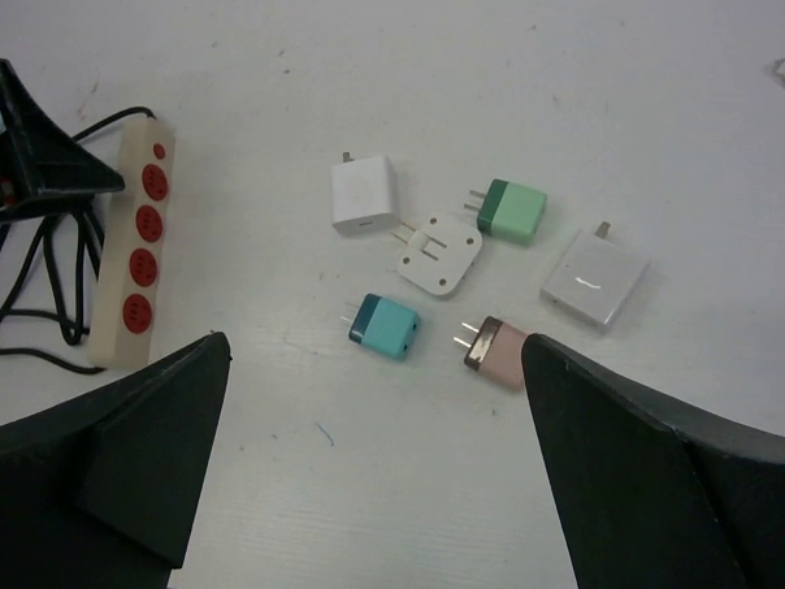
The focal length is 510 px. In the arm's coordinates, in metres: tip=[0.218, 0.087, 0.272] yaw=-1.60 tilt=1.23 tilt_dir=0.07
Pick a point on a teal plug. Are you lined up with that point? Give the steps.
Teal plug: at (385, 325)
Where the gripper would land if it went straight down: (473, 420)
Error right in the picture: about -0.059 m
Error up in the picture: about 0.070 m
Picture right, in the arm's axes = (cos(yaw), sin(yaw)) = (cos(-1.60), sin(-1.60)) = (-0.029, -1.000)
Picture up, in the arm's axes = (-sin(yaw), cos(yaw)) = (1.000, -0.029)
Move = error right * picture right + error up * picture up = -0.059 * (-0.029, -1.000) + 0.070 * (1.000, -0.029) = (0.072, 0.057) m
Target = tip + move = (0.218, 0.087) + (0.072, 0.057) = (0.290, 0.144) m
Distance to move = sqrt(0.072^2 + 0.057^2) = 0.092 m
Lined up (within 0.02 m)? 0.092 >= 0.02, so no
